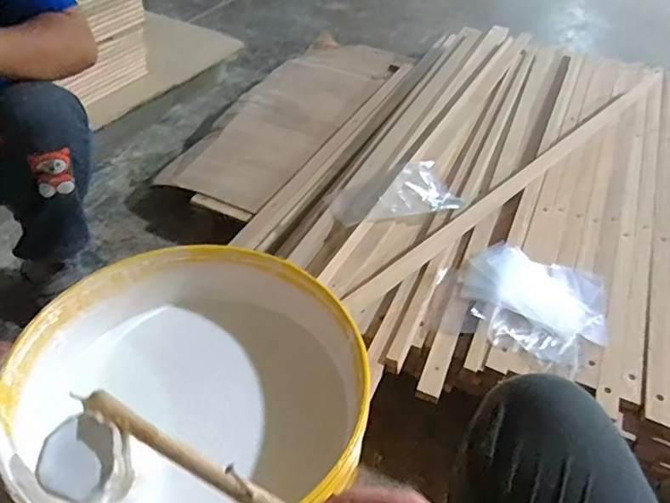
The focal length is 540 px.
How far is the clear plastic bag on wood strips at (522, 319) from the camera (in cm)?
79.4
